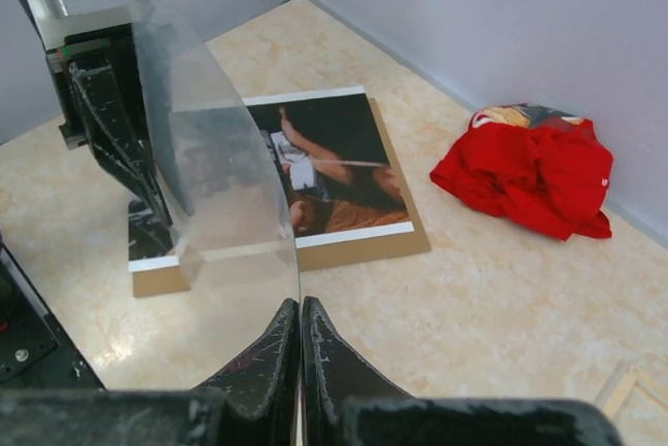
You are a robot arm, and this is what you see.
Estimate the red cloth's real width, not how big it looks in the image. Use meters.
0.141

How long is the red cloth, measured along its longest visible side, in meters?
0.235

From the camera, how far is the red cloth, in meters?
0.634

